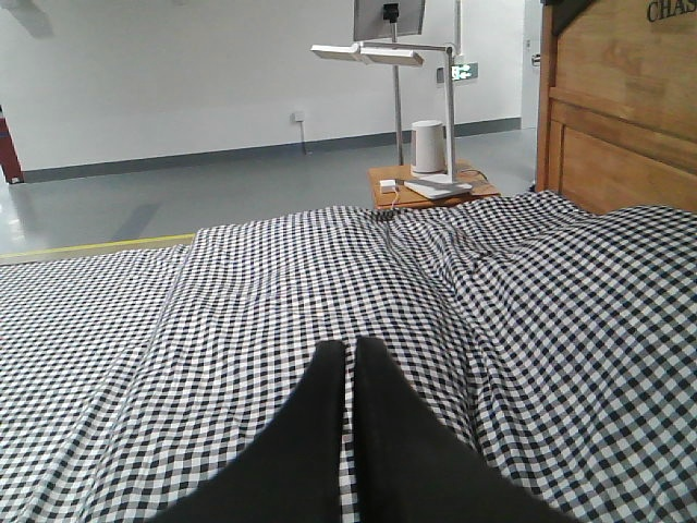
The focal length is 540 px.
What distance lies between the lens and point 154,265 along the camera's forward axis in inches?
55.09

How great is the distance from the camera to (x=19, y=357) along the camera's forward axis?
1.045 m

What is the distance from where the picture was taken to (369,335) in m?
0.823

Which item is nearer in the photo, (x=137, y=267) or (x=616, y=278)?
(x=616, y=278)

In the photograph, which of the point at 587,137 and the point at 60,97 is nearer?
the point at 587,137

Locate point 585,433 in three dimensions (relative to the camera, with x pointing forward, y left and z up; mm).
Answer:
(650, -283, -225)

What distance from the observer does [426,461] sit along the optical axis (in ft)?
0.232

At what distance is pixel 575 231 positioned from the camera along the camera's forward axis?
0.909 m

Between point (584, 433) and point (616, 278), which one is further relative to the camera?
point (616, 278)

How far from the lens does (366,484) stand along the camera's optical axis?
89 millimetres

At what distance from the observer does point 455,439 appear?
0.077m

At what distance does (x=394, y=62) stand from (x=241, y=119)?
3.196m

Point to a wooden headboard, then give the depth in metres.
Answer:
[621,119], 1.098 metres

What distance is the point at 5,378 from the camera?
98.1 centimetres

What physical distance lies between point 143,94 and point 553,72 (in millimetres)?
3711

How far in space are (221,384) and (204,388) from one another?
0.025m

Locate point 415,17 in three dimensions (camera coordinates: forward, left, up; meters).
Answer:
(2.136, -0.261, 0.900)

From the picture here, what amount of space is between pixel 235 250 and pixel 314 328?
0.478m
